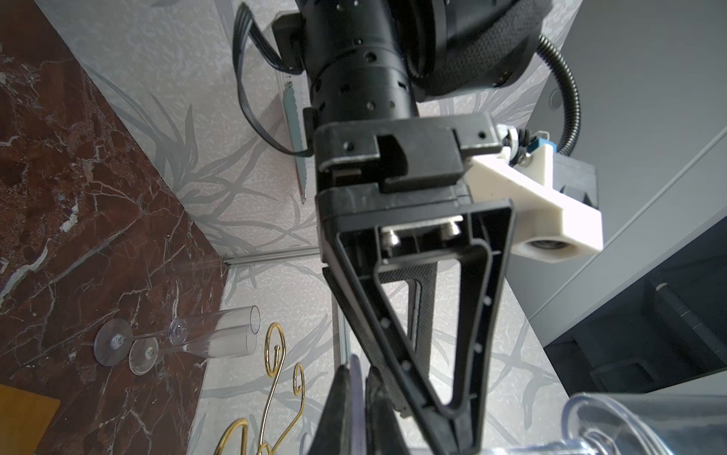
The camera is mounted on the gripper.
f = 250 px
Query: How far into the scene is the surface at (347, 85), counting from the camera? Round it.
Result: 0.12m
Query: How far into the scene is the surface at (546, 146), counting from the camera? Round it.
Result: 0.13m
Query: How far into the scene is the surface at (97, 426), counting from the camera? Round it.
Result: 0.40m
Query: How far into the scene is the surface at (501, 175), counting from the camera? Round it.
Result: 0.12m
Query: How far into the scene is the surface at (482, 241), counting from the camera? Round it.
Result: 0.09m
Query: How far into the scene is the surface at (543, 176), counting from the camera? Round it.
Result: 0.12m
